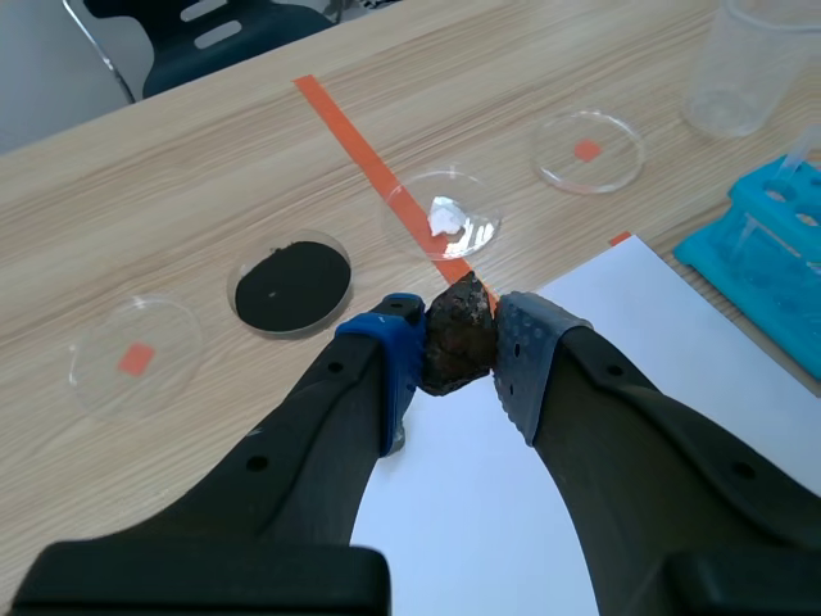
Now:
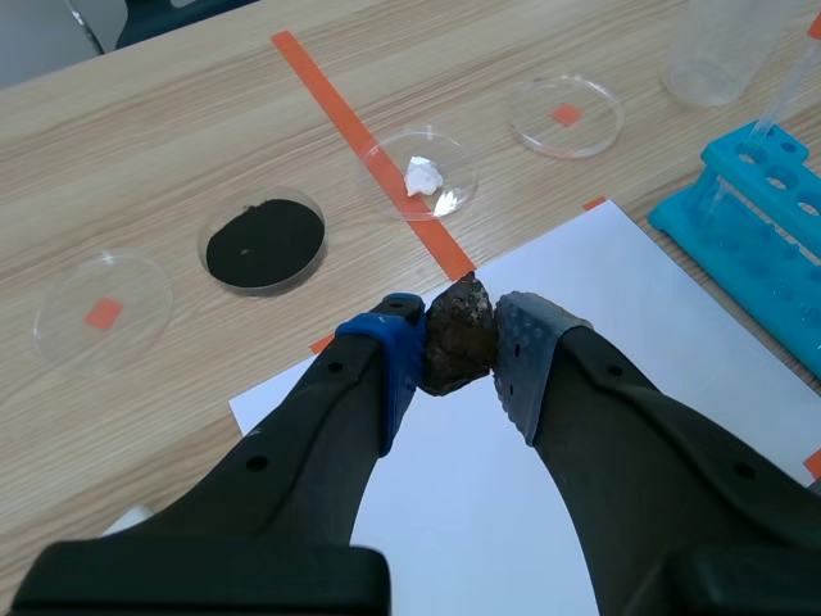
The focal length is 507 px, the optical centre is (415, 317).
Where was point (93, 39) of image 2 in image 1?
[122, 84]
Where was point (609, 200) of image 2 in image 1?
[634, 235]
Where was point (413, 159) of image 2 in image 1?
[436, 199]
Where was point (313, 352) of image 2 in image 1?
hidden
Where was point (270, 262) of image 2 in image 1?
[297, 305]
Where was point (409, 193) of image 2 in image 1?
[434, 232]
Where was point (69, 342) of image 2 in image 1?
[104, 387]
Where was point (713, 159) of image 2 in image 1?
[741, 197]
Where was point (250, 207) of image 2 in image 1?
[277, 249]
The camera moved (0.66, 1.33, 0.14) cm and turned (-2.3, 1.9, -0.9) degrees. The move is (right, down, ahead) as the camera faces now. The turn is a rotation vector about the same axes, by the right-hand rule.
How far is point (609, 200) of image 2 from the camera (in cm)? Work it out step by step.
Match in image 1: (634, 235)
Lens distortion: small
Without the rotation = (634, 235) rotated by (2.3, -1.9, 0.9) degrees = (617, 219)
Shift in y = 219 − 200 = 19 px
Pixels from centre = 219 − 317 = -98 px
Depth = (focal length × move down − pixels from centre × move ahead) ÷ shift = (507 × 1.33 − (-98) × 0.14) ÷ 19 = (674.31 − (-13.72)) ÷ 19 = 688.03 ÷ 19 = 36.2 cm
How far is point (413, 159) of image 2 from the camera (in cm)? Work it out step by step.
Match in image 1: (436, 199)
Lens distortion: small
Without the rotation = (436, 199) rotated by (2.3, -1.9, 0.9) degrees = (421, 178)
Shift in y = 178 − 159 = 19 px
Pixels from centre = 178 − 317 = -139 px
Depth = (focal length × move down − pixels from centre × move ahead) ÷ shift = (507 × 1.33 − (-139) × 0.14) ÷ 19 = (674.31 − (-19.46)) ÷ 19 = 693.77 ÷ 19 = 36.5 cm
